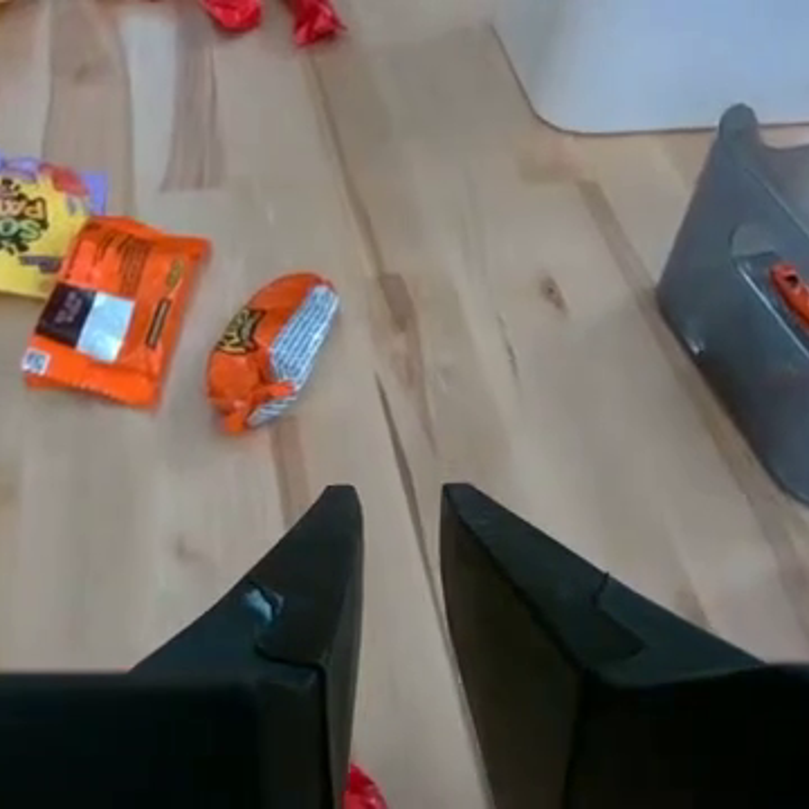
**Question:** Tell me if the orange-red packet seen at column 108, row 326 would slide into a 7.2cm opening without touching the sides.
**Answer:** Yes.

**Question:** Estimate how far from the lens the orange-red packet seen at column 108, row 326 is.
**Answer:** Around 27.4cm.

